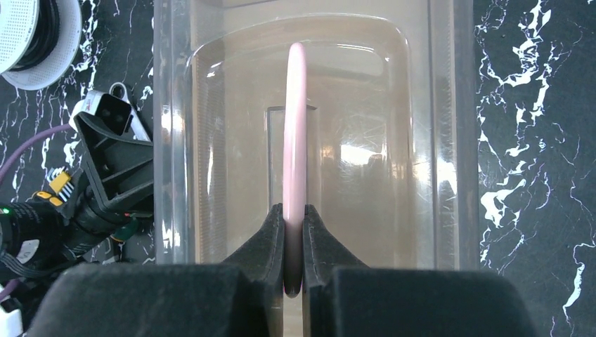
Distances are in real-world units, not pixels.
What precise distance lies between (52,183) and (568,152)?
69.9 centimetres

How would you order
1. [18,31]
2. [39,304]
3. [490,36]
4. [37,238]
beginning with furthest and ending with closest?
[18,31] → [490,36] → [39,304] → [37,238]

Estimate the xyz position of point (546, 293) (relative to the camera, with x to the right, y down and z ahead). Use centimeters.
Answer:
(26.1, 12.8, 31.8)

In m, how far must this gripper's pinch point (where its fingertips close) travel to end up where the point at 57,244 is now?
0.274

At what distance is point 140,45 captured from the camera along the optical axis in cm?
45.1

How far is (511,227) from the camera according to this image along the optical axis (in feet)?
1.071

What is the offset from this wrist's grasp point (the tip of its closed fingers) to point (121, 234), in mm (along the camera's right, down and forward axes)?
(-245, 72, 282)

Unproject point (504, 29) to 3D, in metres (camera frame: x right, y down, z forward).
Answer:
(0.225, -0.156, 0.329)

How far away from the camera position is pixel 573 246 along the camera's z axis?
31.2 centimetres

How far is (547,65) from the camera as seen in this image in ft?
1.045

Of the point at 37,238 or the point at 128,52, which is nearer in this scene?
the point at 37,238

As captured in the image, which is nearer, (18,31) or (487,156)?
(487,156)

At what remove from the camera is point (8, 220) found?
0.825 ft

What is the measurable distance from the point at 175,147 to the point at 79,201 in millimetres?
187

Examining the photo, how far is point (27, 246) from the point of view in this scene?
265 mm

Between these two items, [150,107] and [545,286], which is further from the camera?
[150,107]

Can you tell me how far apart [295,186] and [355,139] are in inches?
4.01

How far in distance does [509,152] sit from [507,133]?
2.1 cm

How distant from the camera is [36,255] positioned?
278 millimetres

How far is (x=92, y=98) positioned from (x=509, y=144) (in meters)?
0.459

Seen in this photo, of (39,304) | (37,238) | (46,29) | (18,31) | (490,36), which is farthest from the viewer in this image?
(46,29)

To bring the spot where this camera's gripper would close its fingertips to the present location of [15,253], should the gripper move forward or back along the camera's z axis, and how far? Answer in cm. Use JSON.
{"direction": "forward", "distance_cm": 10.9}

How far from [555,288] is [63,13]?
2.503ft

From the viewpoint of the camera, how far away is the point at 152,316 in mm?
30

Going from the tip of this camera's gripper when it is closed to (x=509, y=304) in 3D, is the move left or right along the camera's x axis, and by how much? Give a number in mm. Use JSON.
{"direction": "right", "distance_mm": 30}

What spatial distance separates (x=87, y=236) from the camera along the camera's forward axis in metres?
0.313

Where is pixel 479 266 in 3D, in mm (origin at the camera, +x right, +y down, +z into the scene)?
(199, 104, 332)
